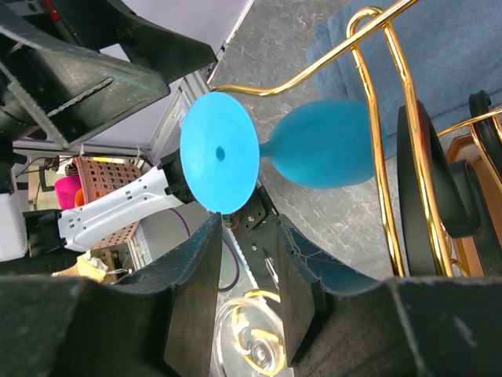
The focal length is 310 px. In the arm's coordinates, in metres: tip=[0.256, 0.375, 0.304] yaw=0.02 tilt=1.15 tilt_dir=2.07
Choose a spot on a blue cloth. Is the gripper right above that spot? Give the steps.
Blue cloth: at (450, 39)
Where the gripper would land: (427, 213)
Error right in the image ≈ 0.036 m
Error up in the image ≈ 0.181 m
Image right, in the arm's axes = (cos(yaw), sin(yaw)) = (cos(0.02), sin(0.02)) = (1.000, 0.020)
Image up, in the arm's axes = (-sin(yaw), cos(yaw)) = (-0.020, 1.000)
Move = error right × image right + error up × image up = 0.036 × (1.000, 0.020) + 0.181 × (-0.020, 1.000) = (0.032, 0.182) m
Target = tip + move = (0.256, 0.375) + (0.032, 0.182) = (0.288, 0.557) m
Length of the move = √(0.032² + 0.182²) = 0.185 m
Lined up (within 0.02 m)? 0.185 ≥ 0.02, so no
